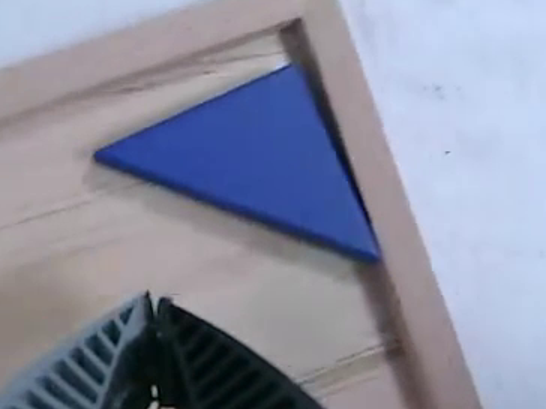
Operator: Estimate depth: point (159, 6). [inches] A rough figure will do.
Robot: Approx. 6 in.
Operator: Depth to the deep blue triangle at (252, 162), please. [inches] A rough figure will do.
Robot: Approx. 6 in.
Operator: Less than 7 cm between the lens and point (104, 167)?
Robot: No.
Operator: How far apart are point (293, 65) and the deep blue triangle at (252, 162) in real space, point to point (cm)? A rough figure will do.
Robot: Approx. 2 cm.
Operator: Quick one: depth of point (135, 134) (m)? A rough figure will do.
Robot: Approx. 0.14 m.
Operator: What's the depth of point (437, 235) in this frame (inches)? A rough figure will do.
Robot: Approx. 6 in.
